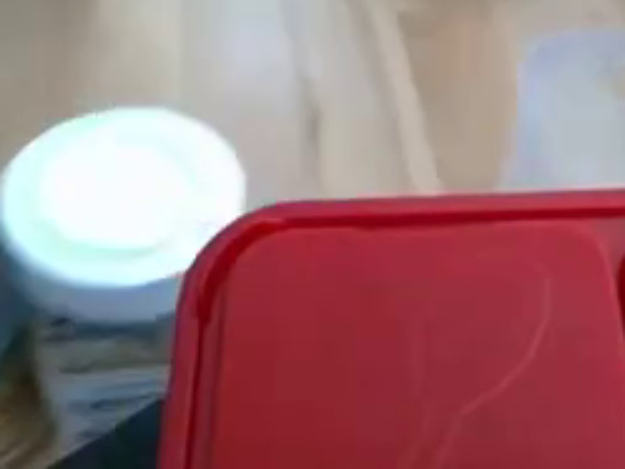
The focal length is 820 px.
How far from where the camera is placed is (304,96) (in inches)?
13.25

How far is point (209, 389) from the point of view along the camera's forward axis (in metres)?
0.068

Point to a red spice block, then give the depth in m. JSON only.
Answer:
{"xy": [550, 452], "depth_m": 0.061}

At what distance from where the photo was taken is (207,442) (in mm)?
65

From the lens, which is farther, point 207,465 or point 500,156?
point 500,156

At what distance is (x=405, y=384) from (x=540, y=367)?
1.1 centimetres

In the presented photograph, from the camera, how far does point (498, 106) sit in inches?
13.47

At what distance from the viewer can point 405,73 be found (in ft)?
1.150

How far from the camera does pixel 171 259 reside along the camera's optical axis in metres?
0.156

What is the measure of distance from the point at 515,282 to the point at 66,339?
11.9 centimetres

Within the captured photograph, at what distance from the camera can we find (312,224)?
0.246ft

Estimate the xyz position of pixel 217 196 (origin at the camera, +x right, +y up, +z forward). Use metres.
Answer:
(-0.018, 0.007, 0.166)

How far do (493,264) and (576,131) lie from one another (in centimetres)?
28.8

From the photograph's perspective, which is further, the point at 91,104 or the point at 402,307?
the point at 91,104

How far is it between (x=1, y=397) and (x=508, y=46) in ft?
0.849

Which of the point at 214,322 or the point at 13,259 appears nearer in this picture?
the point at 214,322

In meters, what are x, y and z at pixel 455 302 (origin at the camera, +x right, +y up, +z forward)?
(0.012, -0.006, 0.068)

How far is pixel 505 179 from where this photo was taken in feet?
1.043
